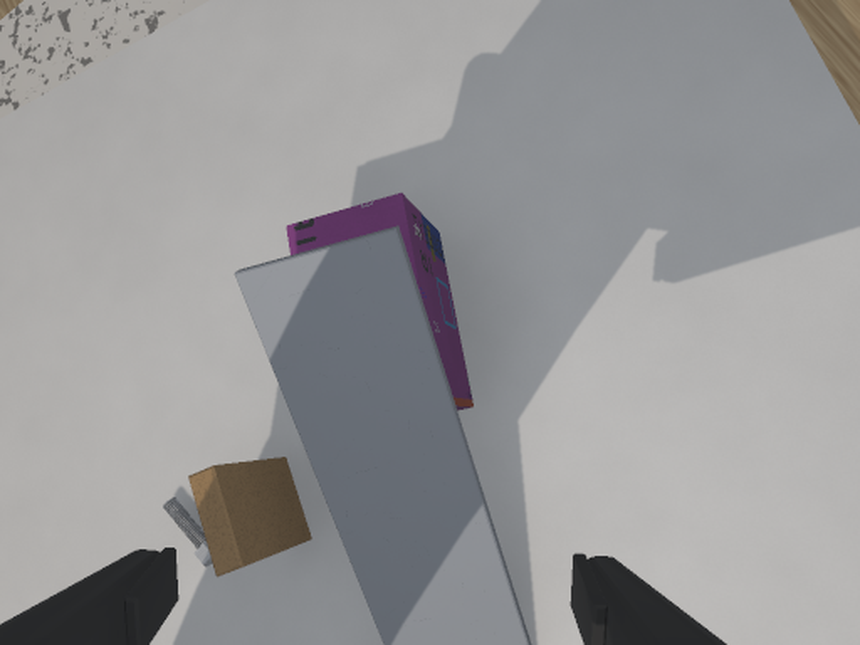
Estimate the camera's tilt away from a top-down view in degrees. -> 17
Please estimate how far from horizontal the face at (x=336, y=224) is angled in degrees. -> 0
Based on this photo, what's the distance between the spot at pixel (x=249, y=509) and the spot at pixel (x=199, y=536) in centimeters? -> 5.2
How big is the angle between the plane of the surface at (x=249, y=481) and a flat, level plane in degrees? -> 90
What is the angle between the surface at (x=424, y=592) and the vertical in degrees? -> 61
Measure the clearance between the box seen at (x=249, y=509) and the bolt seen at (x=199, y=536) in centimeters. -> 2.5
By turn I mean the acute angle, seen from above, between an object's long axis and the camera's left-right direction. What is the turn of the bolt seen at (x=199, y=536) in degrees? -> 43
